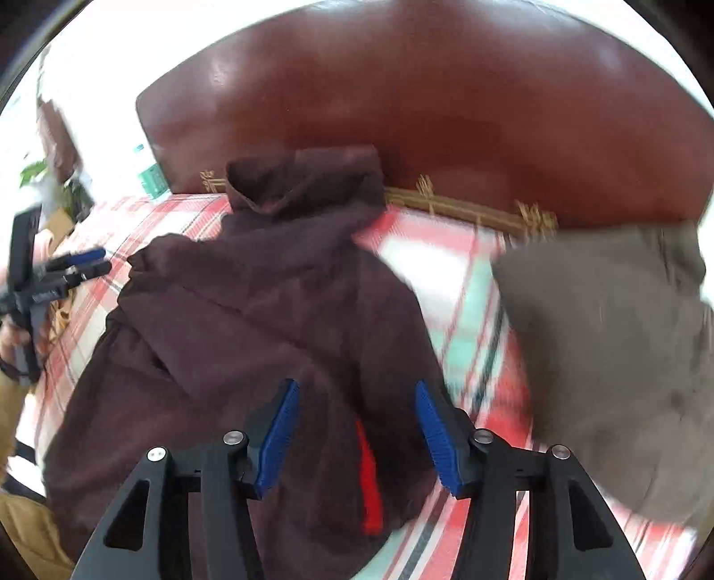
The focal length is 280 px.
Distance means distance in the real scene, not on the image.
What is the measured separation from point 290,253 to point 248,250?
4.2cm

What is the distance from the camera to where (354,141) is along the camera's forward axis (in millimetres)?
259

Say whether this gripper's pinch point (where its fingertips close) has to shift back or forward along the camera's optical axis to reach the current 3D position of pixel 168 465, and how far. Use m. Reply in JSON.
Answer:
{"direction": "back", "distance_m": 0.073}

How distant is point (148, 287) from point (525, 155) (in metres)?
0.38

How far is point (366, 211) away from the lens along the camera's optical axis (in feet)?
0.89

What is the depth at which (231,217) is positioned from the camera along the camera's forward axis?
27.3cm

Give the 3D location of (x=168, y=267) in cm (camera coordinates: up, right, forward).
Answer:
(4.1, -18.5, 22.4)

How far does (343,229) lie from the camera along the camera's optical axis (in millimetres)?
249

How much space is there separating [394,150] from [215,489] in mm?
300

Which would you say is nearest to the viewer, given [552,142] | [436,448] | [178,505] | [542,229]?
[178,505]

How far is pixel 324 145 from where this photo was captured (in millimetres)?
276

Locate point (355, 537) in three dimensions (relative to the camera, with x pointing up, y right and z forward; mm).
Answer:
(-121, -1, 109)

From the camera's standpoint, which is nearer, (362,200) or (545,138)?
(545,138)

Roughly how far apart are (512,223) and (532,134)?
4.04 inches

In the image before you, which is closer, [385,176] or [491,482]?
[491,482]

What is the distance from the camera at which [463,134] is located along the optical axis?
0.21m

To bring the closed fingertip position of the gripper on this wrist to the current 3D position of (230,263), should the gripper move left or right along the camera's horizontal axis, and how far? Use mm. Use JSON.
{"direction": "left", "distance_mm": 117}

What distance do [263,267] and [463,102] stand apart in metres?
0.24

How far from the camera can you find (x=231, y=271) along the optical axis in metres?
0.23

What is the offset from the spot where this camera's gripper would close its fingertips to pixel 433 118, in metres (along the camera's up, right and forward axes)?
(0.216, 0.071, 0.078)

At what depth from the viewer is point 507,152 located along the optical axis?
7.78 inches

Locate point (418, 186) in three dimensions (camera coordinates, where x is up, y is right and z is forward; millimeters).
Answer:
(133, 67, 273)

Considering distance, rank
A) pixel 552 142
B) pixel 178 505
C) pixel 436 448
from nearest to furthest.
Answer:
pixel 178 505, pixel 436 448, pixel 552 142

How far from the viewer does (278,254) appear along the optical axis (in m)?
0.23

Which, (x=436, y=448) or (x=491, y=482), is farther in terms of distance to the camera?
(x=436, y=448)

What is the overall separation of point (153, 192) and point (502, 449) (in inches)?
26.80

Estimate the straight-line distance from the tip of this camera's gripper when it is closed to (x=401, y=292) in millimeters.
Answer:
93
